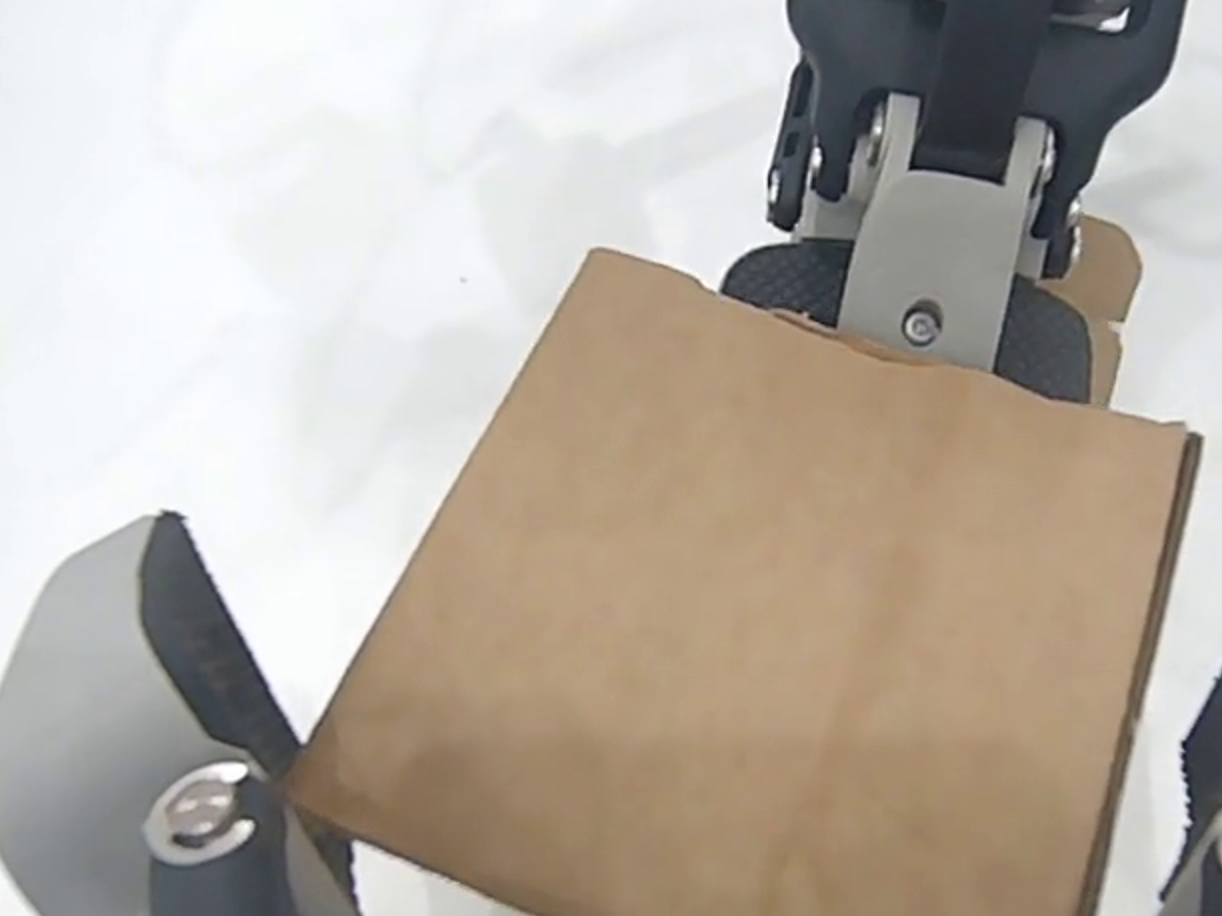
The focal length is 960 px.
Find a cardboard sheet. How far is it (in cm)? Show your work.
Location: (755, 661)
Edge pixels: (414, 556), (1121, 776)
Span in the image = √((1121 − 414)² + (776 − 556)²) = 740 px
True span ≈ 7.9 cm
Distance from the camera = focal length × true span ÷ span in the image = 960 × 7.9 ÷ 740 = 10.2 cm
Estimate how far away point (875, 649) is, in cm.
10.2
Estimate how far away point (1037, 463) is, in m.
0.11
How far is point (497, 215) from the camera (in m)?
0.24
